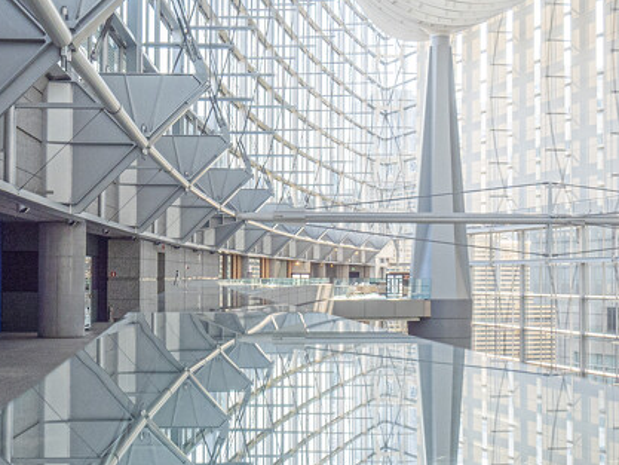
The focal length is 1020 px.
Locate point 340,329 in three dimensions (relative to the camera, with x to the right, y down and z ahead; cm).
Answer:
(64, 197, 2084)

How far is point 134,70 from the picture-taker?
25194mm

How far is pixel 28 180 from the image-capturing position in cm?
1795

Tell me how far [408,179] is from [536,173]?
34.6m

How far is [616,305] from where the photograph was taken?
29.4 meters

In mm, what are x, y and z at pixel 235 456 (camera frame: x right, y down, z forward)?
(-452, 1370, 6261)

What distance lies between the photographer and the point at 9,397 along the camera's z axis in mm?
11262

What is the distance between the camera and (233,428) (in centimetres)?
739

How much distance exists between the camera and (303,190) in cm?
5857

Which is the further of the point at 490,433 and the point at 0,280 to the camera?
the point at 0,280

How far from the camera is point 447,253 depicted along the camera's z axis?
3429 cm

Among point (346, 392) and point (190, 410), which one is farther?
point (346, 392)

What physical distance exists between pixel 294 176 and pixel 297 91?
184 inches

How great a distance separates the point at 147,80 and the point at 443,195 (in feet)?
58.3

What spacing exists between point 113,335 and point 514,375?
26.5ft

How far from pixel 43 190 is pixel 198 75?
13.2 feet

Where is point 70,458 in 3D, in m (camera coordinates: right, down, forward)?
(-1.43, 1.35, 6.13)

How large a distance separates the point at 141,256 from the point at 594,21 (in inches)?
667

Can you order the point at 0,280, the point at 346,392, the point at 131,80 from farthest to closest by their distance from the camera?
the point at 0,280 → the point at 131,80 → the point at 346,392

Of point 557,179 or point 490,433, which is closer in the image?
point 490,433

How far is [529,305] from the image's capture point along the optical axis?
117 feet

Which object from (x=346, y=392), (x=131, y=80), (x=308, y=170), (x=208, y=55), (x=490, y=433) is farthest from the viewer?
(x=308, y=170)

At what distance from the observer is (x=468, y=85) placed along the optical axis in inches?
1869
